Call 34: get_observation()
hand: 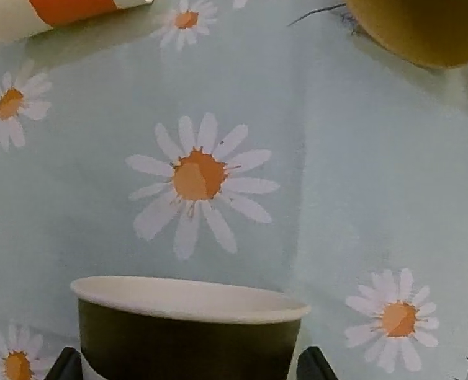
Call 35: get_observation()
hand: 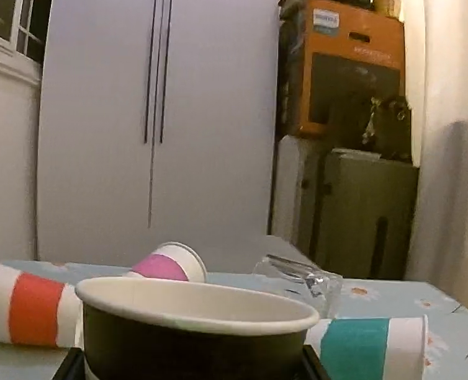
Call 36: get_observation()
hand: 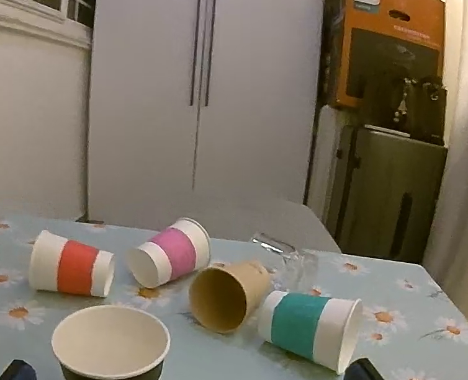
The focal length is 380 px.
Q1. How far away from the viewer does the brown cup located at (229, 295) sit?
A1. Depth: 38.3 cm.

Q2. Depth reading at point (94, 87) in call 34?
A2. 18.8 cm, roughly.

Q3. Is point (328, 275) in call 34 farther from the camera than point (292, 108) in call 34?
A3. No.

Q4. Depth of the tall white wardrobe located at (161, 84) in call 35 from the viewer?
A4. The depth is 152.4 cm.

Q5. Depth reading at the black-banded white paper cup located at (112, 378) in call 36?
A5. That's 17.7 cm.

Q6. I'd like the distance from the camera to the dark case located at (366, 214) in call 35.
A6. The camera is 113.5 cm from the dark case located at (366, 214) in call 35.

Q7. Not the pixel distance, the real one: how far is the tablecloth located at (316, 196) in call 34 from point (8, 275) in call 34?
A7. About 15.5 cm.

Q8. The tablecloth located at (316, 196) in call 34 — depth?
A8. 15.3 cm or so.

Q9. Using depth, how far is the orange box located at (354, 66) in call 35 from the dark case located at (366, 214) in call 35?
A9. They're about 56.6 cm apart.

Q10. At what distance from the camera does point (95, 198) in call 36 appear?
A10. Point (95, 198) in call 36 sits about 172.7 cm away.

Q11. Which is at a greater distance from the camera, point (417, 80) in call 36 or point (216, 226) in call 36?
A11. Looks like point (417, 80) in call 36.

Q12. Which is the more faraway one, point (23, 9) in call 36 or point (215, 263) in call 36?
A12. That's point (23, 9) in call 36.

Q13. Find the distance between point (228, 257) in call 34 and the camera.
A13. Looks like 15.2 cm.

